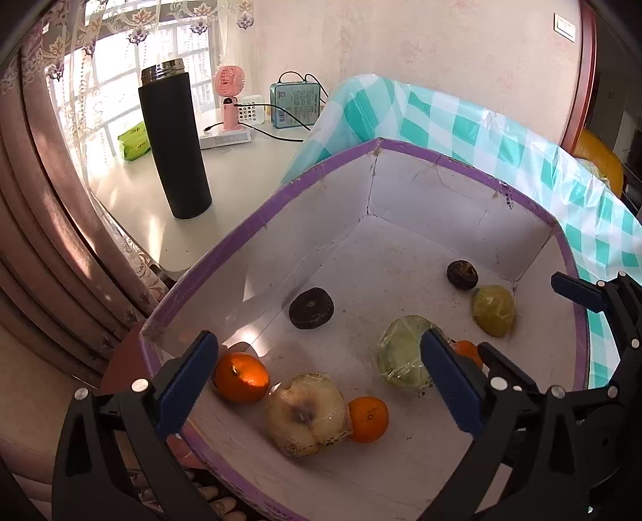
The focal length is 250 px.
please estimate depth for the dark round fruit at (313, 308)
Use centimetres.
22.0
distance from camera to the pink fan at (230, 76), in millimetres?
440
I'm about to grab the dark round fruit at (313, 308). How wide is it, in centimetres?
4.2
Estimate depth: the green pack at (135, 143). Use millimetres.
480
